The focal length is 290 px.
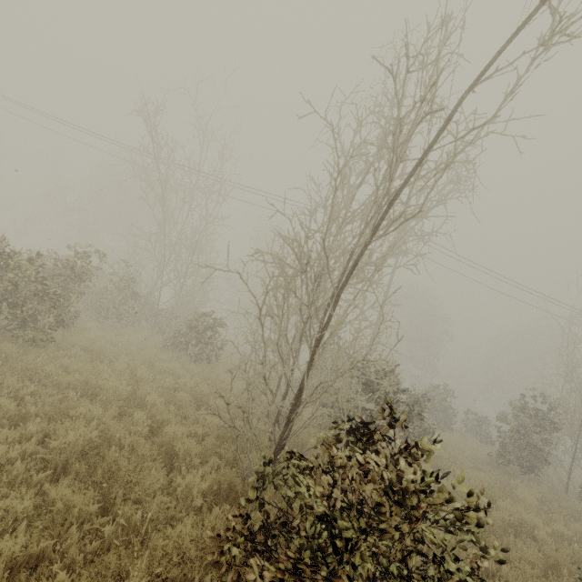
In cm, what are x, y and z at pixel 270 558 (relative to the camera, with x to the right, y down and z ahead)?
(-20, 260, 283)

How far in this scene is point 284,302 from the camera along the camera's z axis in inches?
221

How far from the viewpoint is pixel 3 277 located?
762 cm

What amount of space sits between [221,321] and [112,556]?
12.6 metres

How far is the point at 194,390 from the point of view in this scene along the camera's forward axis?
28.8 ft

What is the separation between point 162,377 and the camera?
1015 centimetres

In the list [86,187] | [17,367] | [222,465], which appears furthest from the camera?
[86,187]

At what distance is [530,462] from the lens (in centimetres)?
1334

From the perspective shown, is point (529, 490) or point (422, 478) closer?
point (422, 478)

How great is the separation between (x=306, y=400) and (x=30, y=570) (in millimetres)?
3621

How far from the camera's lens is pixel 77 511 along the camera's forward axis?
11.7ft

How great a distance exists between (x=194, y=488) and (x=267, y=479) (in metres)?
1.89

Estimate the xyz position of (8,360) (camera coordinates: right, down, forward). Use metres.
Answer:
(-6.92, 1.71, 7.14)

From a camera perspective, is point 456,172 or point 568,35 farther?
point 456,172

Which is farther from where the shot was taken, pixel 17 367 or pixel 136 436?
pixel 17 367

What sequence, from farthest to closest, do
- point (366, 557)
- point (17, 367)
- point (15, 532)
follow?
point (17, 367), point (15, 532), point (366, 557)

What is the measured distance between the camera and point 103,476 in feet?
13.7

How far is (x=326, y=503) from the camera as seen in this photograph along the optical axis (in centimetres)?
274

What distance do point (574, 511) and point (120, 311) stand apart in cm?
2082
